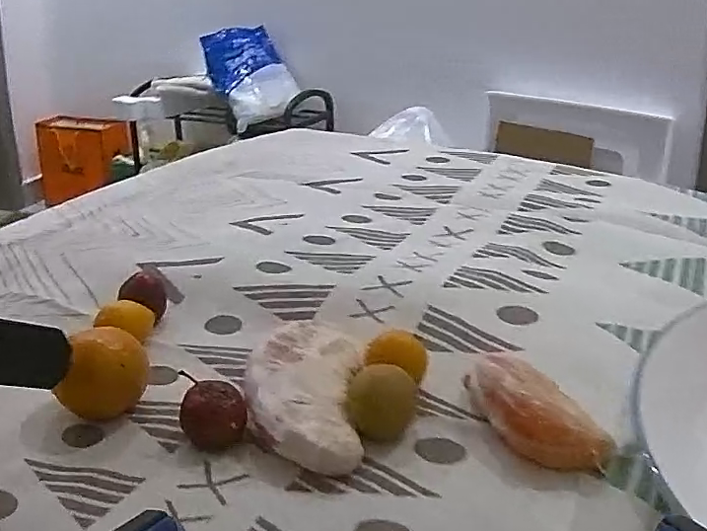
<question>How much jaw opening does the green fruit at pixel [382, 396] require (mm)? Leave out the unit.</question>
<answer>25</answer>
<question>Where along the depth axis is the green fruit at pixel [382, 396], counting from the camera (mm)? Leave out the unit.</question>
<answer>256</answer>
